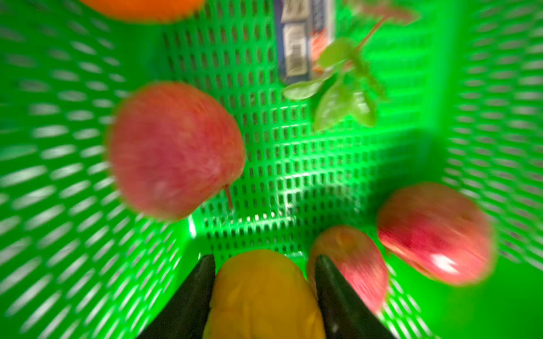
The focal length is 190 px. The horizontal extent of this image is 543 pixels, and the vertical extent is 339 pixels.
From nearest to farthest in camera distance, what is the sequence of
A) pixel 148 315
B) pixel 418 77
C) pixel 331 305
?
1. pixel 331 305
2. pixel 148 315
3. pixel 418 77

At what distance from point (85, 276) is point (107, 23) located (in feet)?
0.35

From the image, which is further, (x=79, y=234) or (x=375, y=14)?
(x=375, y=14)

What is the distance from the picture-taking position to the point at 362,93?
12.2cm

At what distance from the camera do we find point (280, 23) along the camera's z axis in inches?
4.39

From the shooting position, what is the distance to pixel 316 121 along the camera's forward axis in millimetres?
126

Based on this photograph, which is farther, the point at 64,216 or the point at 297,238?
the point at 297,238

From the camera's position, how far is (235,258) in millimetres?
85

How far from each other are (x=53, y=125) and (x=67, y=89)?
0.050 feet

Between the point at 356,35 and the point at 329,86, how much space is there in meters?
0.03

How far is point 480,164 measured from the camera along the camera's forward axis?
0.387ft

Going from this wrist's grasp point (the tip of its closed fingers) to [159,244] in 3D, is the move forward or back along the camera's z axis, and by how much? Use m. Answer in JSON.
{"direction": "forward", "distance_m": 0.028}

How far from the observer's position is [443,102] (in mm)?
134

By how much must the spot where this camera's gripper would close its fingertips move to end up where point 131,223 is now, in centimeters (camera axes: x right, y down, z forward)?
(-7.2, -1.8, 0.8)

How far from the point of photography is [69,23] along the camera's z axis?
0.255 ft

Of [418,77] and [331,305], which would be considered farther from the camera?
[418,77]

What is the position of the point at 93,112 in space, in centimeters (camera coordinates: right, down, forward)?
(-7.8, -2.0, 8.6)

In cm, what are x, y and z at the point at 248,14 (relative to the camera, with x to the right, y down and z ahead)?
(-1.1, -7.8, 11.0)

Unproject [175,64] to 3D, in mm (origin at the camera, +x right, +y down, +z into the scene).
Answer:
(-54, -53, 113)

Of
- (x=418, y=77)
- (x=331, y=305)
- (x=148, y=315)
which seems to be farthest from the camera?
(x=418, y=77)

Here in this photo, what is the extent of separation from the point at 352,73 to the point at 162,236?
0.16 meters

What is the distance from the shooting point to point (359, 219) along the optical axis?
16.3cm

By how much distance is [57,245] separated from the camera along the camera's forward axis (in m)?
0.07

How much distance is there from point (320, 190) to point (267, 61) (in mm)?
96

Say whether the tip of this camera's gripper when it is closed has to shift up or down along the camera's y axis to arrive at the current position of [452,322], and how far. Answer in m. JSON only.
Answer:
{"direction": "down", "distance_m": 0.051}

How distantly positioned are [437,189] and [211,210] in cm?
15.4

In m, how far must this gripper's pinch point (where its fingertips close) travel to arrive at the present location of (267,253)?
0.01
